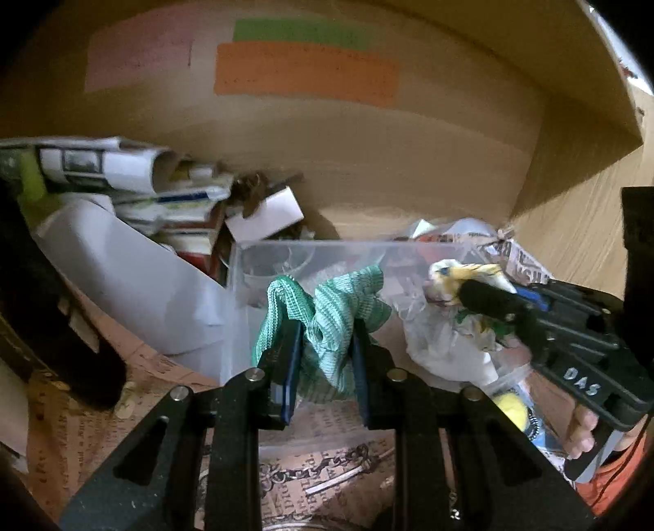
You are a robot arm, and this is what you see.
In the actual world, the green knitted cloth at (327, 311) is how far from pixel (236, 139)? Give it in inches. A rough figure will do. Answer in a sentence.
distance from the green knitted cloth at (327, 311) to pixel (236, 139) is roughly 9 in
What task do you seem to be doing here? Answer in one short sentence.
I seem to be sorting clutter, handling a green and white cloth at a clear plastic bin.
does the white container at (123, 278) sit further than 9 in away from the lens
no
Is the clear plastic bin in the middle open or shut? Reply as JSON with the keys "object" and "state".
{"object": "clear plastic bin", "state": "open"}
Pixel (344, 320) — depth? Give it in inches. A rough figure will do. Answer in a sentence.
The range from the camera to pixel (344, 320) is 4 in.
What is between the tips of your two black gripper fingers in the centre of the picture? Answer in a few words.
A green and white cloth
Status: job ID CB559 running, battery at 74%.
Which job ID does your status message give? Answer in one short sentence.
The job ID is CB559.
